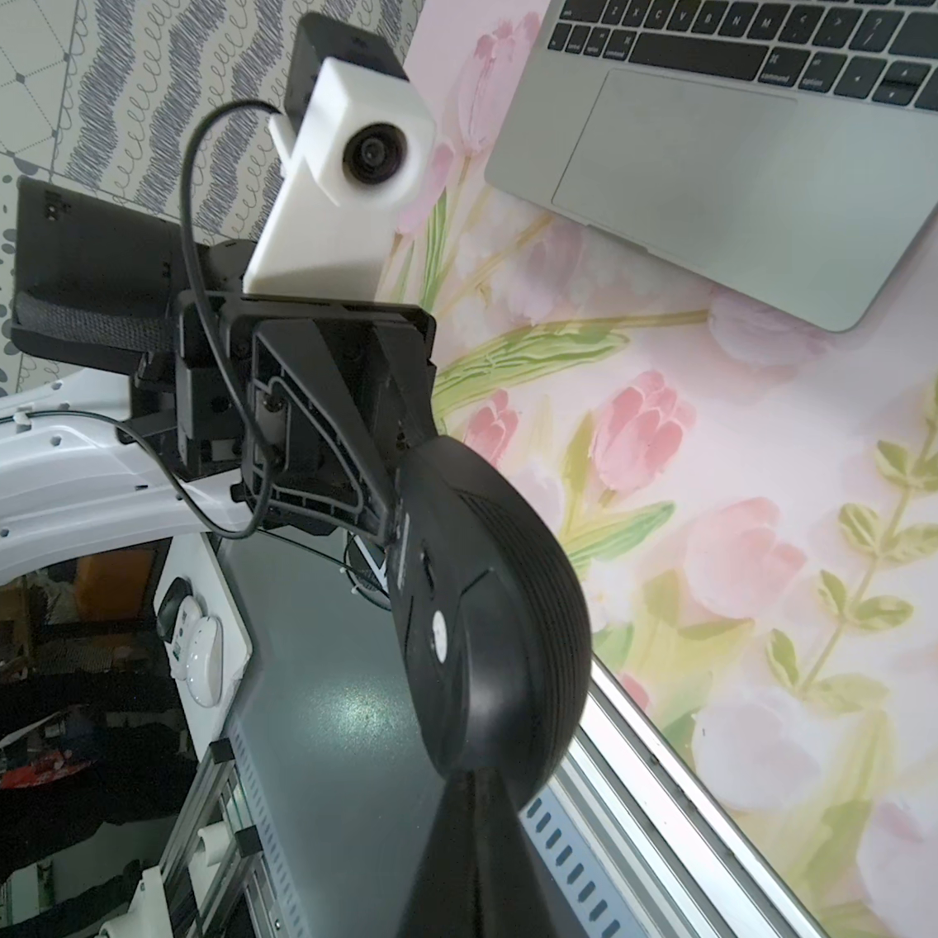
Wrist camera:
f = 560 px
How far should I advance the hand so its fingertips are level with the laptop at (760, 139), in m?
Still 0.287 m.
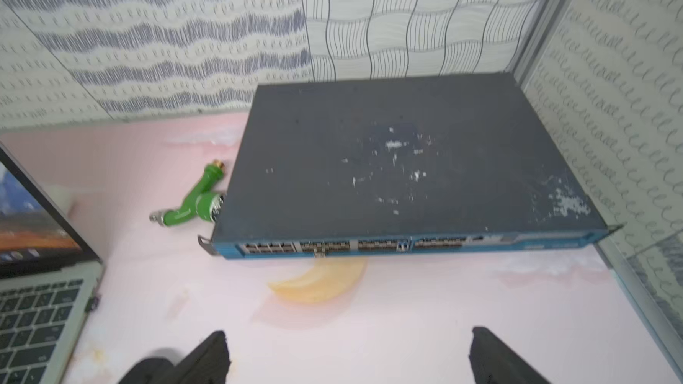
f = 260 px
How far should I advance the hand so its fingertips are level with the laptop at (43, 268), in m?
Still 0.179 m.
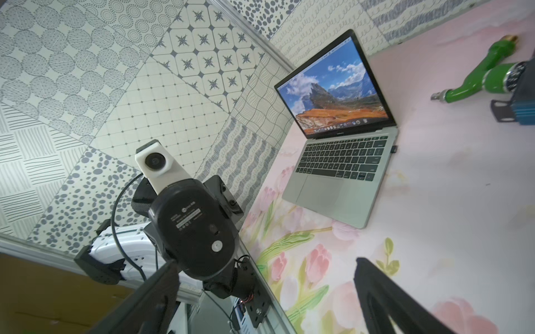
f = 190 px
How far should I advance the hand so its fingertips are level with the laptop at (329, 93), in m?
Still 0.416 m.
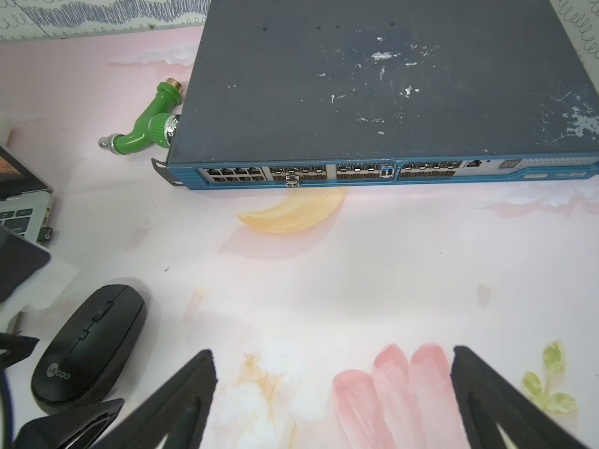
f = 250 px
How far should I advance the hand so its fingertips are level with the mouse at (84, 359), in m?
Still 0.070 m.
